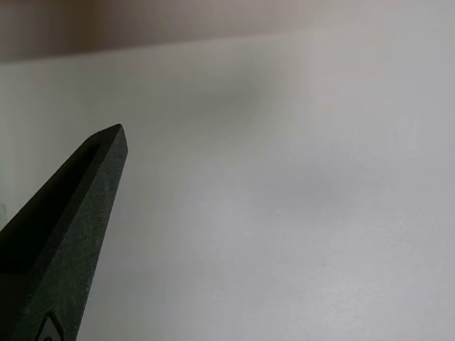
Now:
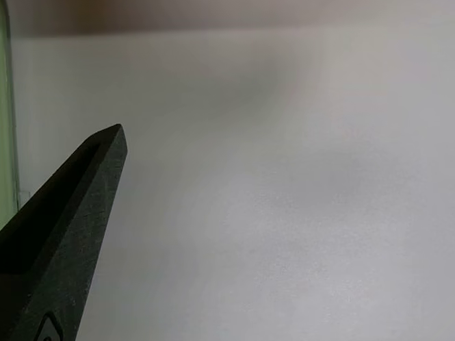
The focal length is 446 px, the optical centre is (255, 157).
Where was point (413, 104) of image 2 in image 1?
[357, 99]
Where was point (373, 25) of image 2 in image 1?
[313, 29]
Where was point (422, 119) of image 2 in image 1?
[366, 112]
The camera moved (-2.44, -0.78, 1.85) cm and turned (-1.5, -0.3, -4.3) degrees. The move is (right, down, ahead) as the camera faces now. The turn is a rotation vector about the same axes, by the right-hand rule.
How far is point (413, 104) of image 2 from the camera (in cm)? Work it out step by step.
In image 1: (357, 99)
Lens distortion: small
Corrected for the turn = (357, 99) rotated by (1.5, 0.3, 4.3) degrees = (364, 95)
Disparity in x = 364 − 413 = -49 px
Pixels from centre = 364 − 255 = 109 px
Depth = (focal length × move right − pixels from centre × move ahead) / disparity = (446 × (-2.44) − 109 × 1.85) / (-49) = (-1088.24 − 201.65) / (-49) = -1289.89 / (-49) = 26.3 cm
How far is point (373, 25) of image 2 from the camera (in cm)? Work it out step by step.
In image 1: (313, 29)
Lens distortion: small
Corrected for the turn = (313, 29) rotated by (1.5, 0.3, 4.3) degrees = (326, 21)
Disparity in x = 326 − 373 = -47 px
Pixels from centre = 326 − 255 = 71 px
Depth = (focal length × move right − pixels from centre × move ahead) / disparity = (446 × (-2.44) − 71 × 1.85) / (-47) = (-1088.24 − 131.35) / (-47) = -1219.59 / (-47) = 25.9 cm
